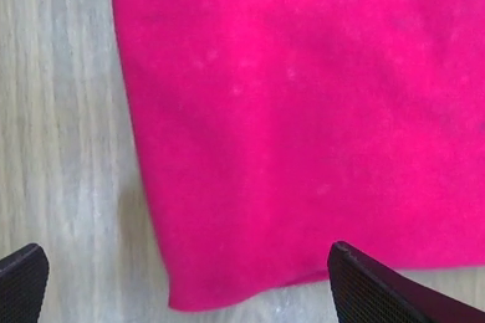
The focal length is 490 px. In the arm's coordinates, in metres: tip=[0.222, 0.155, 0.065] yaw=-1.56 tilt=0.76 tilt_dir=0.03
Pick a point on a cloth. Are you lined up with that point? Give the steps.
Cloth: pixel (362, 68)
Spot straight below the gripper: (189, 230)
Error right in the image ≈ 0.066 m
Error up in the image ≈ 0.061 m
Image right, in the arm's axes = (cos(yaw), sin(yaw)) = (cos(-1.56), sin(-1.56)) = (0.011, -1.000)
Image up, in the arm's axes = (-sin(yaw), cos(yaw)) = (1.000, 0.011)
Move = error right × image right + error up × image up = 0.066 × (0.011, -1.000) + 0.061 × (1.000, 0.011) = (0.062, -0.065) m
Target = tip + move = (0.222, 0.155) + (0.062, -0.065) = (0.284, 0.090) m
Length of the move = √(0.062² + (-0.065)²) = 0.090 m
Lined up (within 0.02 m)? 0.090 ≥ 0.02, so no
